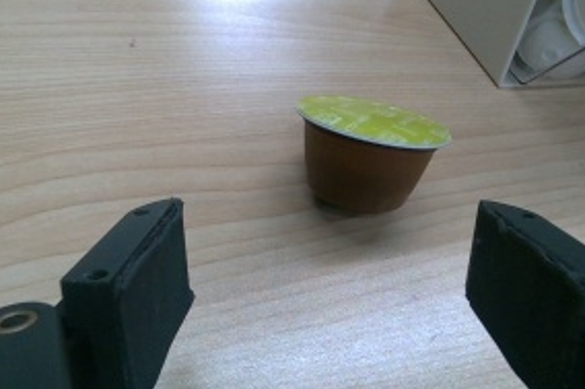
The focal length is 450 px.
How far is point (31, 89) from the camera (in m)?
0.182
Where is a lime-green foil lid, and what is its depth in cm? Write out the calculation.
Location: (375, 122)
Opposite edges: (298, 103), (450, 141)
Apparent span = √((450 − 298)² + (141 − 103)²) = 157 px
Actual span ≈ 5.2 cm
Distance from the camera = focal length × actual span ÷ apparent span = 450 × 5.2 ÷ 157 = 14.9 cm
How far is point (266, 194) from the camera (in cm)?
17.0
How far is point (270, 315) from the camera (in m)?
0.142
